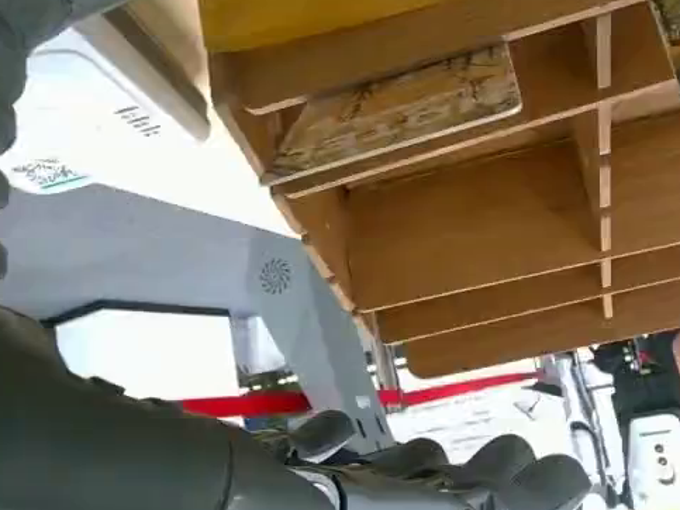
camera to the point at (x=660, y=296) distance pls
26 cm
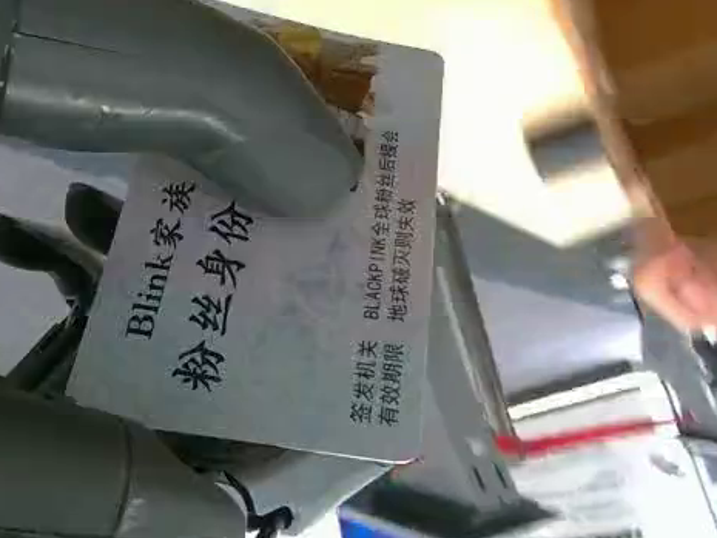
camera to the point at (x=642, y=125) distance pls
18 cm
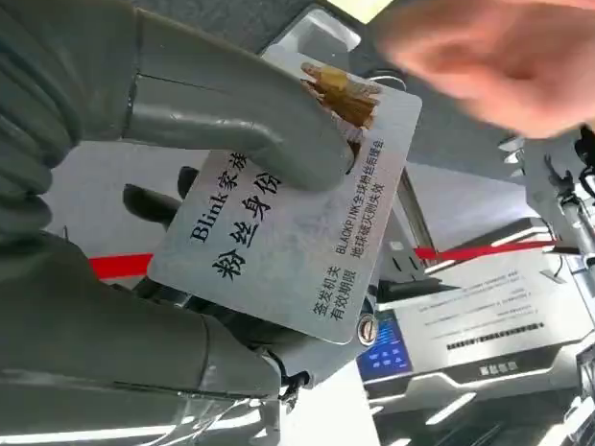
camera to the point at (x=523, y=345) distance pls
737 cm
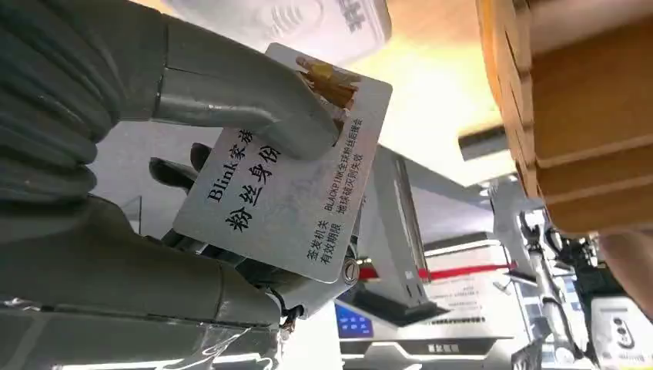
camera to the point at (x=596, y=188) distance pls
16 cm
